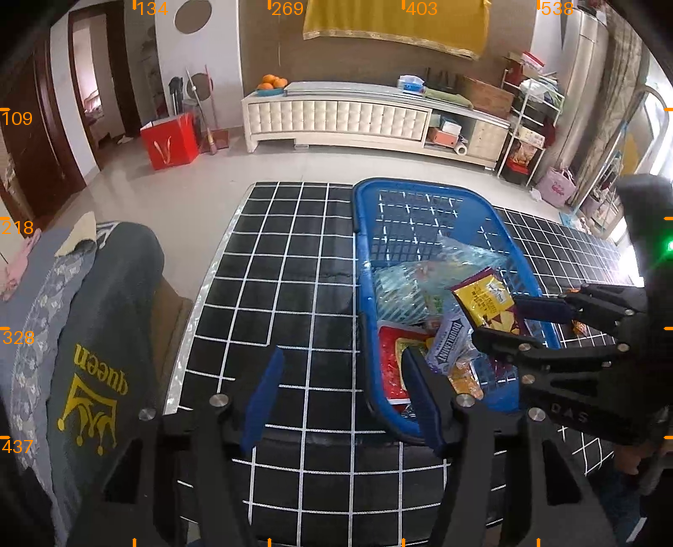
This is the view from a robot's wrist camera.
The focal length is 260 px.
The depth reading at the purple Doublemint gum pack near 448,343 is 22.6 cm.
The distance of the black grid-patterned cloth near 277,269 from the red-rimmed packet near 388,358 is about 19.6 cm.
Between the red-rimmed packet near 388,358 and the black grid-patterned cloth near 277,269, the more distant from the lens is the black grid-patterned cloth.
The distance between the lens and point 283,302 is 32.0 cm.
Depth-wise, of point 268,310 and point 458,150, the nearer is point 268,310.
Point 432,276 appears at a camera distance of 27.4 cm.
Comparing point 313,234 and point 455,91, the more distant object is point 455,91.
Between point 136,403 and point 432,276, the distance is 59.0 cm.
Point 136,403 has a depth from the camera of 36.8 cm.
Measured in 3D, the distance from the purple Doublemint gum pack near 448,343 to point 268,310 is 21.1 cm.
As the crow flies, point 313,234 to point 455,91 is 169.4 cm.
